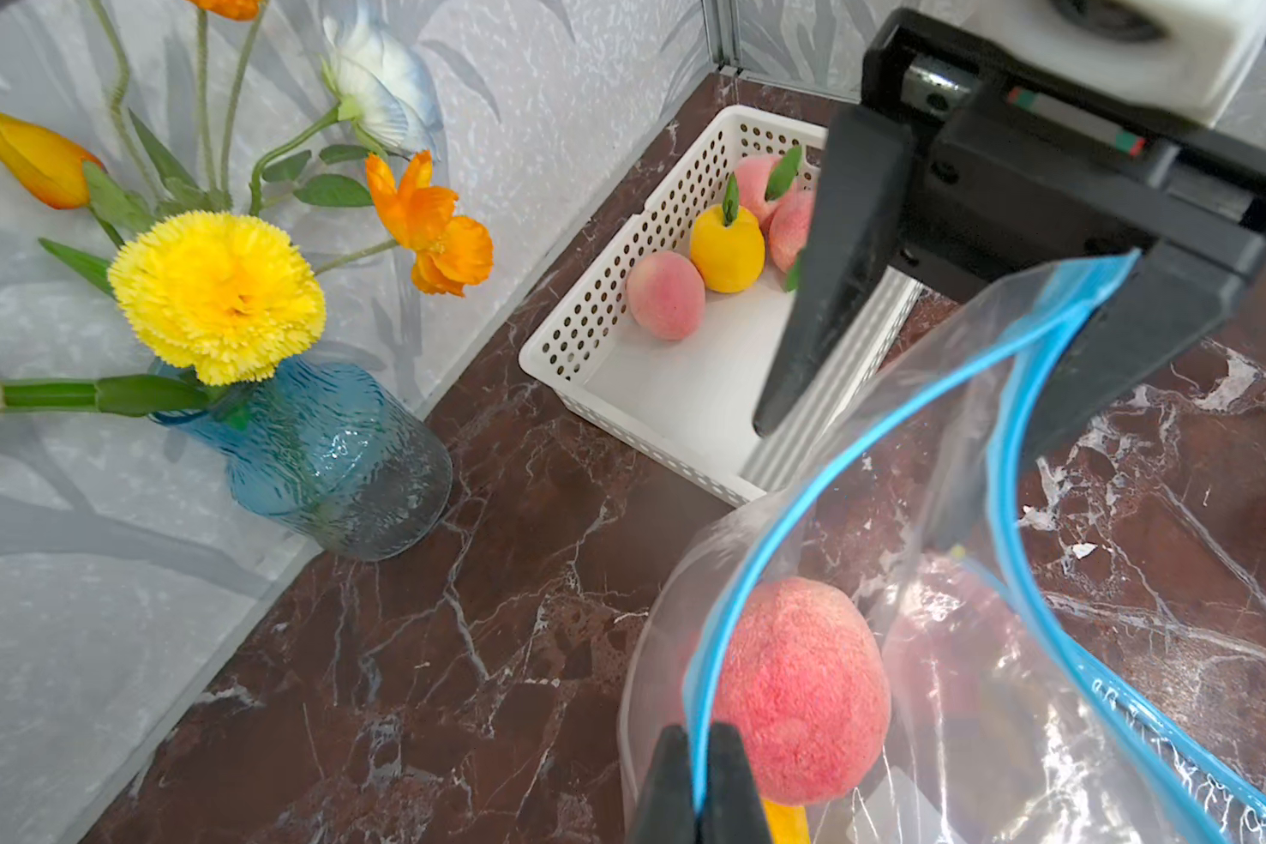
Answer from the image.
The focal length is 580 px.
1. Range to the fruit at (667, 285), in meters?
0.514 m.
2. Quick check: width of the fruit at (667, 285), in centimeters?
7.1 cm.
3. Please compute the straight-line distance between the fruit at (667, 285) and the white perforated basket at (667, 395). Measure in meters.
0.093 m.
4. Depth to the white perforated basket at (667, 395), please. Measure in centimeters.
53.3 cm.
